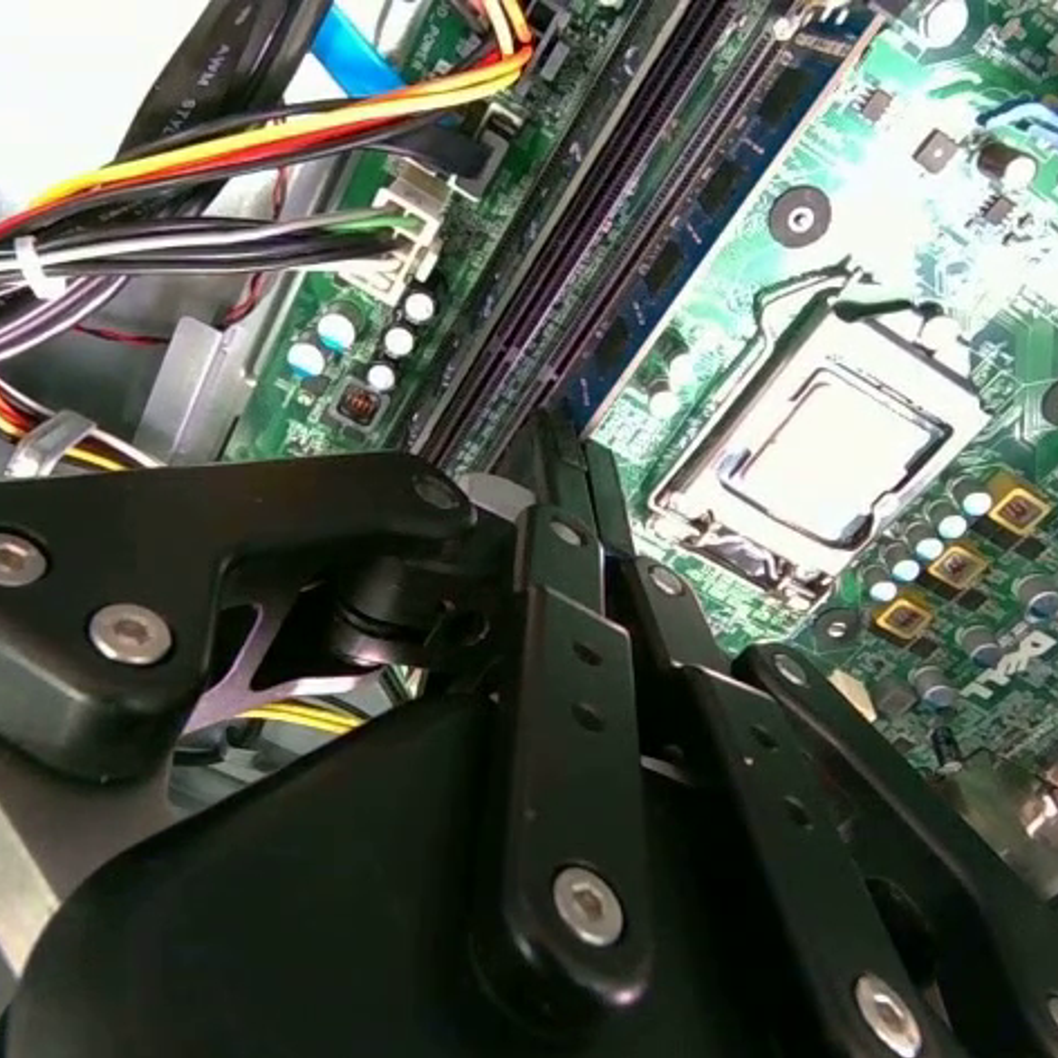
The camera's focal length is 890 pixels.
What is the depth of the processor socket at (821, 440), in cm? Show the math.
True size ~ 6.6 cm
Endpoints: (707, 557), (917, 343)
Size in pixels = sqrt((917 - 707)**2 + (557 - 343)**2) = 300 px
Distance from the camera = focal length * true size / size in pixels = 890 * 6.6 / 300 = 19.6 cm
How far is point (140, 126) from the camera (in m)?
0.125
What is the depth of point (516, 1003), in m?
0.060
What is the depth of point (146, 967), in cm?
5.4
